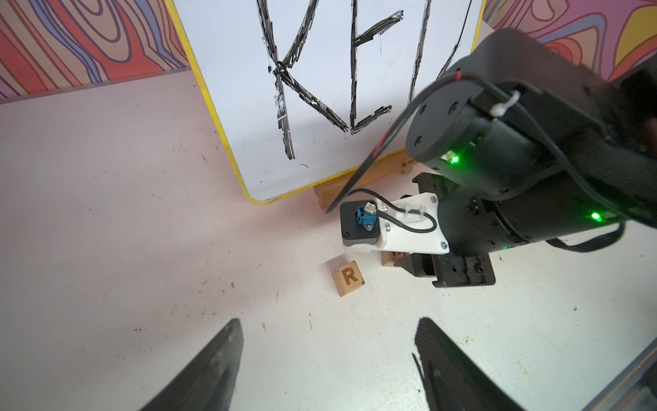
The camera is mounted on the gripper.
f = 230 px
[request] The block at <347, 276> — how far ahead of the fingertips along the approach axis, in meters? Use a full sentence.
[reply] Only counting the approach direction, the block at <347, 276> is forward of the fingertip plane by 0.158 m.
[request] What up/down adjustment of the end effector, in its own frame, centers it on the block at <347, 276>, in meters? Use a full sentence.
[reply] The gripper's vertical error to the block at <347, 276>, expressed in its own frame, is 0.120 m down.
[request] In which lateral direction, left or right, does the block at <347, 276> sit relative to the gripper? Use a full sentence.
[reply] Measured against the claw, the block at <347, 276> lies right.
